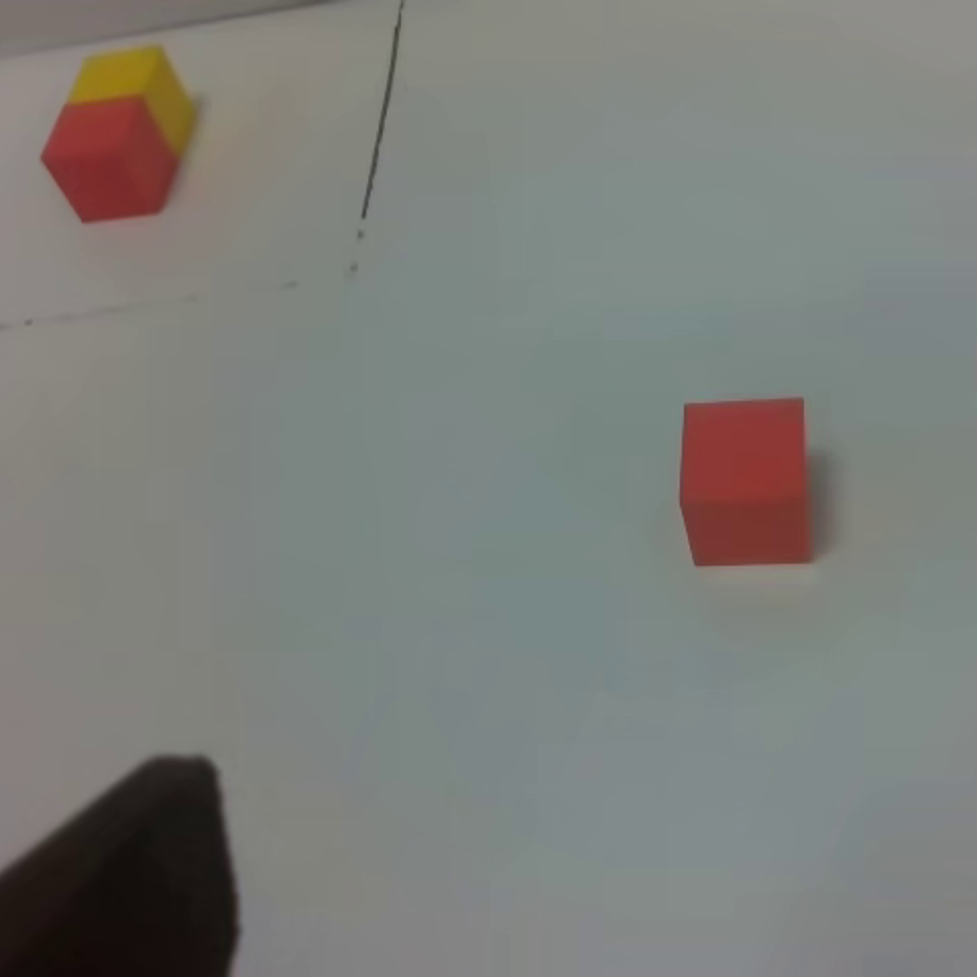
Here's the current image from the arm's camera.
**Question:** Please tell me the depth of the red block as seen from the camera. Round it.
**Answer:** Maybe 0.40 m.

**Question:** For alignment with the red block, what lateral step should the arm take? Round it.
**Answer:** Looks like 0.05 m right.

